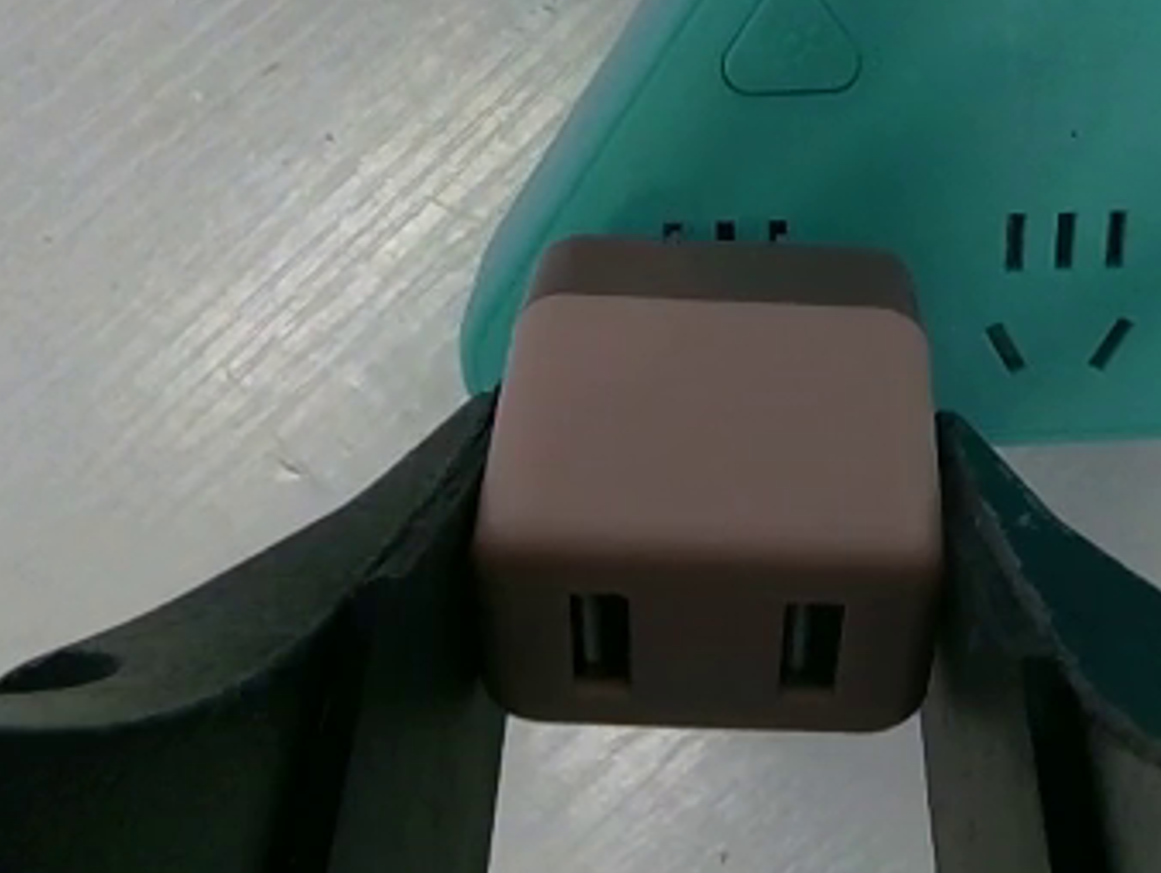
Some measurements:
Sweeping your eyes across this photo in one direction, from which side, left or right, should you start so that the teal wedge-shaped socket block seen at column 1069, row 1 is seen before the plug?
right
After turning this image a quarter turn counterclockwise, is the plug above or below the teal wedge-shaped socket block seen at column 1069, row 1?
below
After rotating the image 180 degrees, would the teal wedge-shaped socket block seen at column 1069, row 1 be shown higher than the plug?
no
